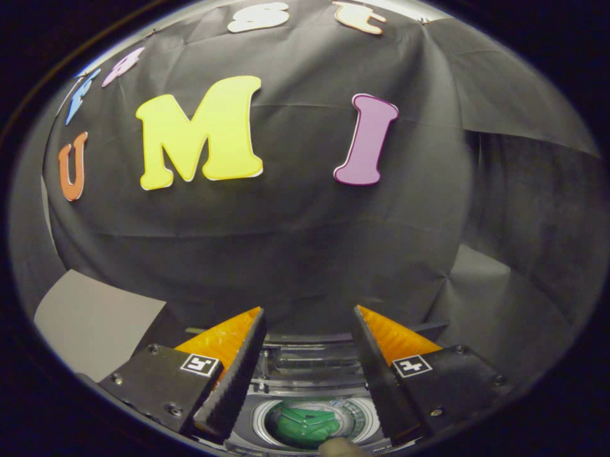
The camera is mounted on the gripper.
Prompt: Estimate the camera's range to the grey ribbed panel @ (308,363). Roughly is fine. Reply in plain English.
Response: The estimated depth of the grey ribbed panel @ (308,363) from the camera is 20 cm.

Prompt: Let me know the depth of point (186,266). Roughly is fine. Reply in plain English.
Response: In this image, the depth of point (186,266) is roughly 58 cm.

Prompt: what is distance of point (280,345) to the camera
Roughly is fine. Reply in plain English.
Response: Point (280,345) appears at a camera distance of 21 cm.

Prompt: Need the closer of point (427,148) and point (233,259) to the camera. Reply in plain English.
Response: Of point (427,148) and point (233,259), the shallower in depth is point (427,148).

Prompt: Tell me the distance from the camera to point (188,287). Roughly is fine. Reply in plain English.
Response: The distance between the camera and point (188,287) comes out to 62 cm.

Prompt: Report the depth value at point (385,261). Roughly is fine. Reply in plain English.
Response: The depth of point (385,261) is 62 cm.

